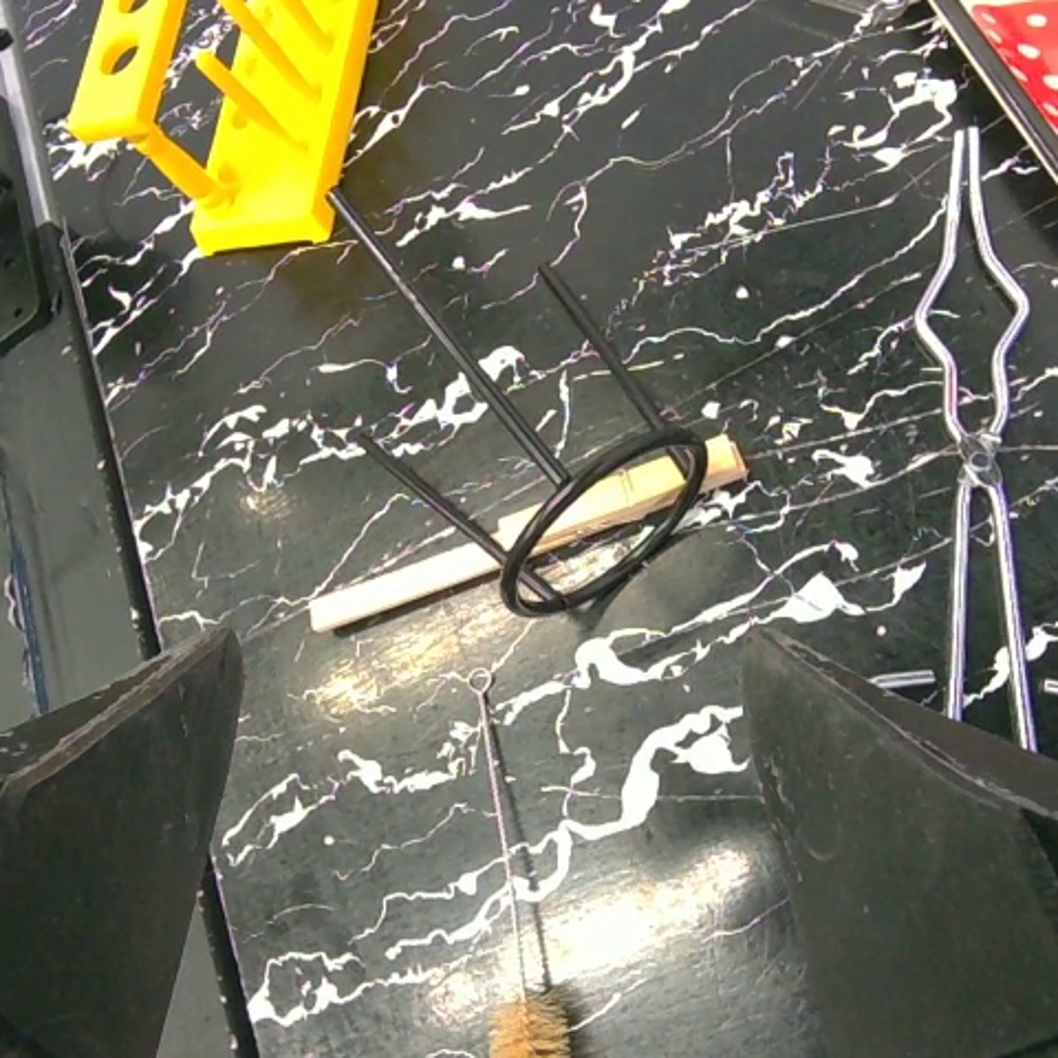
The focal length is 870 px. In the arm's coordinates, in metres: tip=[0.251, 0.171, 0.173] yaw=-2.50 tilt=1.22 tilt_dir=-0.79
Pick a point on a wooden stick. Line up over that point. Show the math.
Wooden stick: pixel (624, 497)
Spot straight below the gripper: (657, 737)
Error right in the picture: about -0.003 m
Error up in the picture: about 0.082 m
Picture right, in the arm's axes = (cos(yaw), sin(yaw)) = (cos(-2.50), sin(-2.50)) = (-0.801, -0.598)
Picture up, in the arm's axes = (-sin(yaw), cos(yaw)) = (0.598, -0.801)
Move = error right * picture right + error up * picture up = -0.003 * (-0.801, -0.598) + 0.082 * (0.598, -0.801) = (0.051, -0.064) m
New position = tip + move = (0.251, 0.171) + (0.051, -0.064) = (0.302, 0.107) m
Distance to move = sqrt(0.051^2 + (-0.064)^2) = 0.082 m
Lined up already (within 0.02 m)? 0.082 >= 0.02, so no
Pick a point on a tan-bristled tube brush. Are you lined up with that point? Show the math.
Tan-bristled tube brush: pixel (530, 1026)
Spot straight below the gripper: (657, 737)
Error right in the picture: about -0.043 m
Error up in the picture: about -0.090 m
Picture right, in the arm's axes = (cos(yaw), sin(yaw)) = (cos(-2.50), sin(-2.50)) = (-0.801, -0.598)
Picture up, in the arm's axes = (-sin(yaw), cos(yaw)) = (0.598, -0.801)
Move = error right * picture right + error up * picture up = -0.043 * (-0.801, -0.598) + (-0.090) * (0.598, -0.801) = (-0.019, 0.098) m
New position = tip + move = (0.251, 0.171) + (-0.019, 0.098) = (0.232, 0.269) m
Distance to move = sqrt((-0.019)^2 + 0.098^2) = 0.100 m
Lined up (within 0.02 m)? 0.100 >= 0.02, so no
